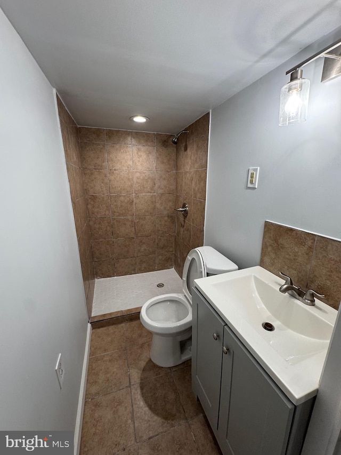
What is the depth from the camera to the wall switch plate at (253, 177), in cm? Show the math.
Edge pixels: (254, 167), (252, 188)
Physical size across the view ≈ 14.5 cm
Size in the image = √((254 − 252)² + (188 − 167)²) = 21 px
Focal length ≈ 180 px
Depth = focal length × physical size ÷ size in the image = 180 × 14.5 ÷ 21 = 124.3 cm
